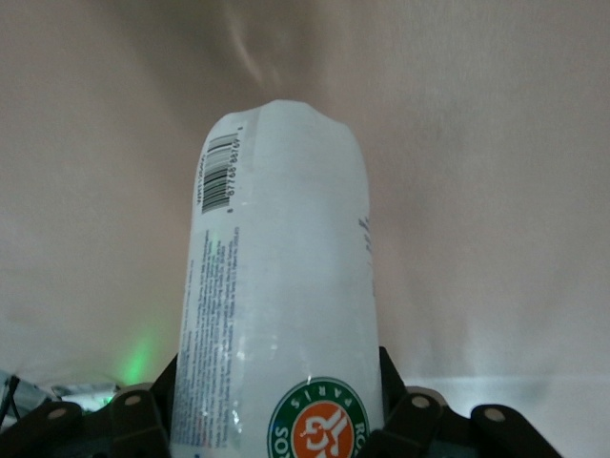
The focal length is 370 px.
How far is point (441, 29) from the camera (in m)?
0.195
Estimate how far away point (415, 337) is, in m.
0.440
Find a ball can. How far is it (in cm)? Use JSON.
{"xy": [277, 286], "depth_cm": 11.2}
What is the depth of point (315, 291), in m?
0.115
